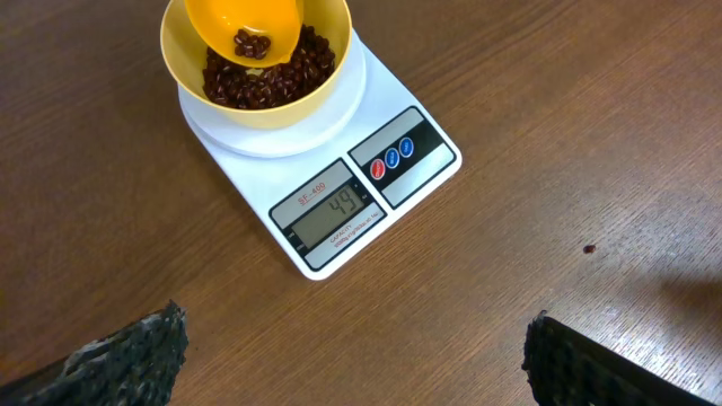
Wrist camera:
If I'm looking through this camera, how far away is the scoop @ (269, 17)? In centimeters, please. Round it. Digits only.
23
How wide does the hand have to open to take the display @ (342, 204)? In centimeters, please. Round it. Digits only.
2
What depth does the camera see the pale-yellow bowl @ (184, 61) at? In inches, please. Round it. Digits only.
9
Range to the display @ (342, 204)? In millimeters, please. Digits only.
269
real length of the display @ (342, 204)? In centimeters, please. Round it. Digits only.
5
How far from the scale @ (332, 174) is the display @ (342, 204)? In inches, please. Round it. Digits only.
1
